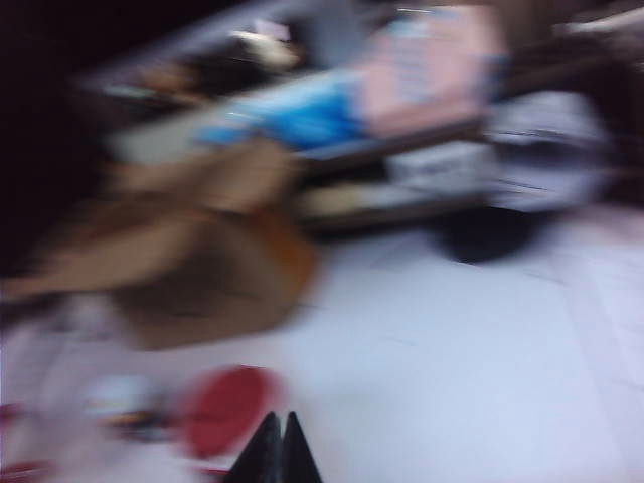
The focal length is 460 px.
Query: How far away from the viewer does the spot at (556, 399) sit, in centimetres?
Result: 26.8 cm
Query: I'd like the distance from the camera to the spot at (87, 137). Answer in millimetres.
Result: 593 mm
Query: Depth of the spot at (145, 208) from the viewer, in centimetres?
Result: 49.7 cm
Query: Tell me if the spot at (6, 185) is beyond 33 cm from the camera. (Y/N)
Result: Y
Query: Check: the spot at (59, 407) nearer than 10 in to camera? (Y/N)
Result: N
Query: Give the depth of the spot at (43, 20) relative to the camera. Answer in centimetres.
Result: 53.7 cm
